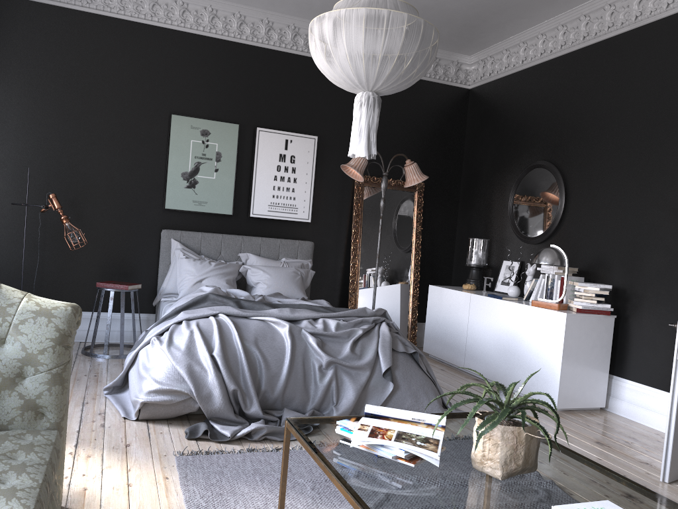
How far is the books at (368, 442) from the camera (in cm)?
227.0
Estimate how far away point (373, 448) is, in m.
2.245
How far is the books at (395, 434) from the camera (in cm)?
220.6
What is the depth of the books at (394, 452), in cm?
222.9
